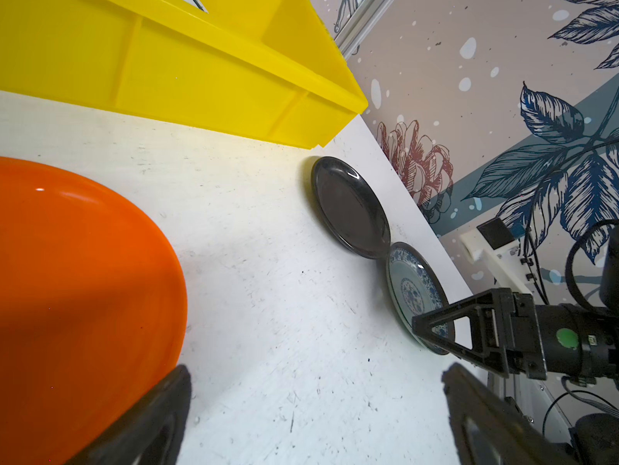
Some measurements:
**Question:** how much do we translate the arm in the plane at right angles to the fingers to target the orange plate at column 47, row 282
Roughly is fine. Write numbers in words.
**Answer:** Left: thirteen centimetres, then up: one centimetre.

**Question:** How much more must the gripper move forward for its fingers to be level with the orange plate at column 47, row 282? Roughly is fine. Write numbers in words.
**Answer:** Four centimetres.

